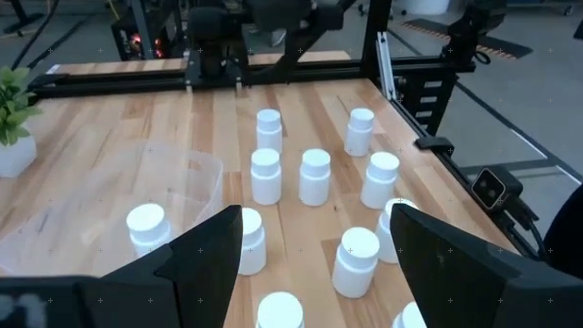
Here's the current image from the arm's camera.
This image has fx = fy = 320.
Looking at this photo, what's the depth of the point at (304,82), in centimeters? 74.6 centimetres
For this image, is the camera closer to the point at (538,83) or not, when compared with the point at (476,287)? Nope
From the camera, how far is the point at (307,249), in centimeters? 37.3 centimetres
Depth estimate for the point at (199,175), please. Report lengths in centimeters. 43.2 centimetres
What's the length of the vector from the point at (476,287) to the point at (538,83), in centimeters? 356.9 centimetres
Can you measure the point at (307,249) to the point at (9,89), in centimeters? 45.9 centimetres
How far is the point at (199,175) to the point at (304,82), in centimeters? 40.9 centimetres
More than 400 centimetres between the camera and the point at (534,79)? Nope
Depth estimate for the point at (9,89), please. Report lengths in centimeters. 42.9 centimetres
